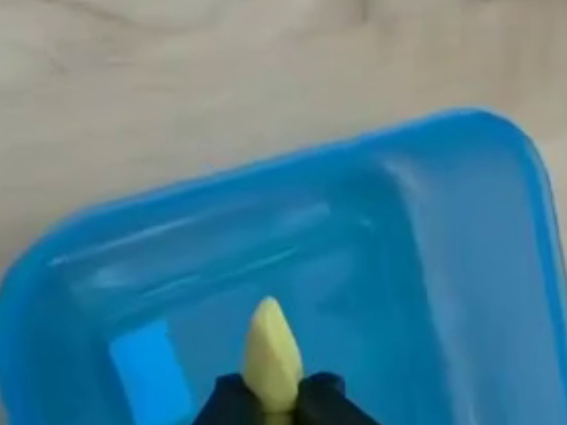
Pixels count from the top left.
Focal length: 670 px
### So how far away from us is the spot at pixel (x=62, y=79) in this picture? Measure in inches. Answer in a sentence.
The estimated depth of the spot at pixel (x=62, y=79) from the camera is 5.2 inches.

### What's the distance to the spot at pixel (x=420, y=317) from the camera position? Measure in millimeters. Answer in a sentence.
Relative to the camera, the spot at pixel (x=420, y=317) sits at a depth of 180 millimeters.

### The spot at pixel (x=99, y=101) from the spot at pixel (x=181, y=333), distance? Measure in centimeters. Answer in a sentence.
The distance separating the spot at pixel (x=99, y=101) and the spot at pixel (x=181, y=333) is roughly 5.2 centimeters.

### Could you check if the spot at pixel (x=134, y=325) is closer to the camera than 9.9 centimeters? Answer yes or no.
no

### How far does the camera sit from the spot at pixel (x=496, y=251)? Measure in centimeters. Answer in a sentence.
The camera is separated from the spot at pixel (x=496, y=251) by 19.6 centimeters.

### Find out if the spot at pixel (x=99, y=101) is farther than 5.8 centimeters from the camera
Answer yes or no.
yes

